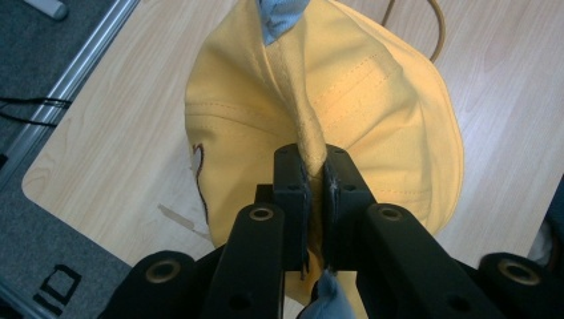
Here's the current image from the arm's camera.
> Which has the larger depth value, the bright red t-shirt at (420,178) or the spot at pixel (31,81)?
bright red t-shirt not found
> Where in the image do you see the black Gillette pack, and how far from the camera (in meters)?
not in the image
> distance from the wooden table at (113,140) to the spot at pixel (487,40), in meters?
0.512 m
> From the spot at pixel (25,61), how far is the spot at pixel (72,137), in meters?
1.087 m
